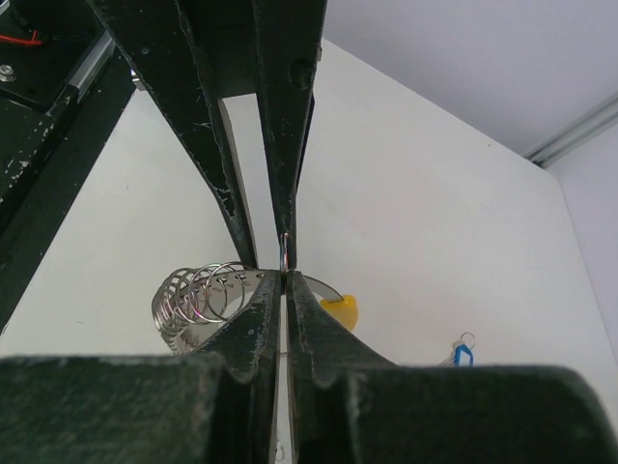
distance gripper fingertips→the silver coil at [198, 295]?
0.045 meters

